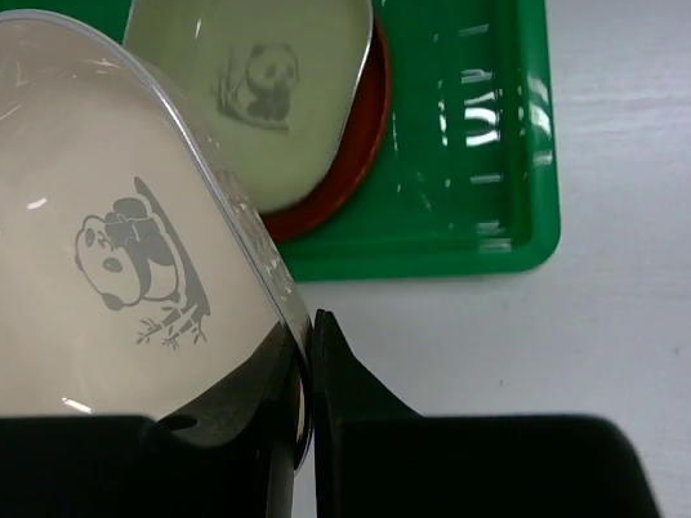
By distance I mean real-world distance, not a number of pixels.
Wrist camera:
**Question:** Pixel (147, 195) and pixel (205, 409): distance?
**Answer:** 10.7 cm

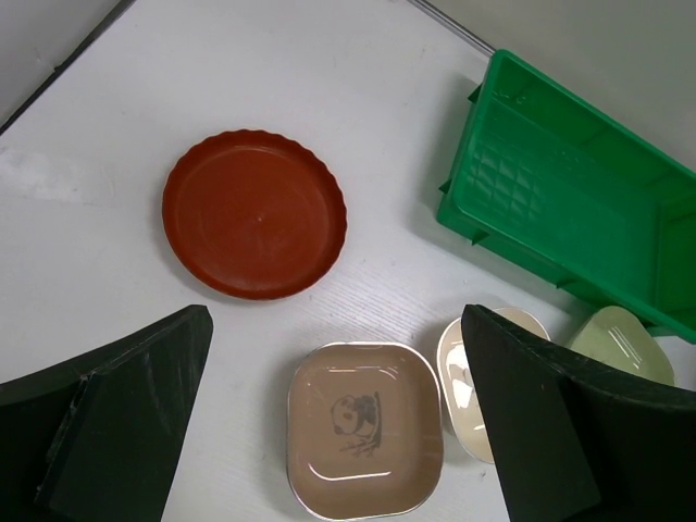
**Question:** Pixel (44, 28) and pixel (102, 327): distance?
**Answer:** 29.6 cm

